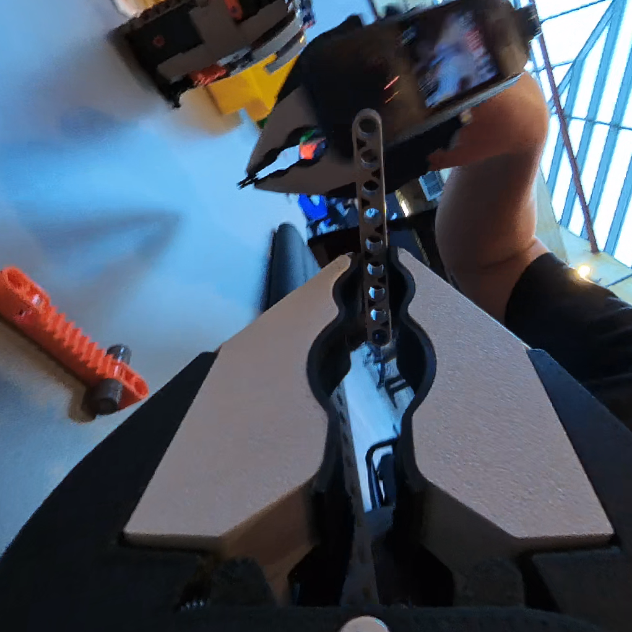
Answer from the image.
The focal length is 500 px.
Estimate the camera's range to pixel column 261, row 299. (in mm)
Roughly 379 mm.

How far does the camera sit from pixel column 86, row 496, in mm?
Roughly 75 mm.

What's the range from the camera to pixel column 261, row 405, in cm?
Roughly 8.6 cm.

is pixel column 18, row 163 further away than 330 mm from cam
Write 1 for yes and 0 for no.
0

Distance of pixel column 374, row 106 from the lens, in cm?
Roughly 18.4 cm.

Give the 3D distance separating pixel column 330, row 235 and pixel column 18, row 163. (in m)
Roughly 0.851 m.

